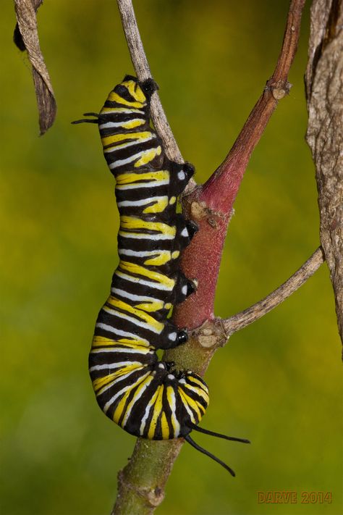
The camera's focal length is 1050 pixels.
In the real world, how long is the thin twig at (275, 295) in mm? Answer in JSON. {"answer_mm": 12}
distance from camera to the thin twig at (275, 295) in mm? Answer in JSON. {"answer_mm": 99}
